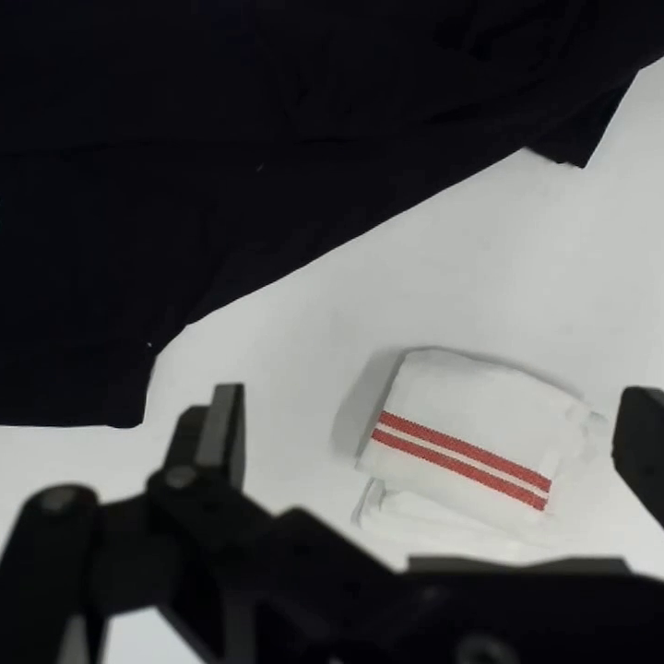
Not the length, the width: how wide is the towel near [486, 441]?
18.4 cm.

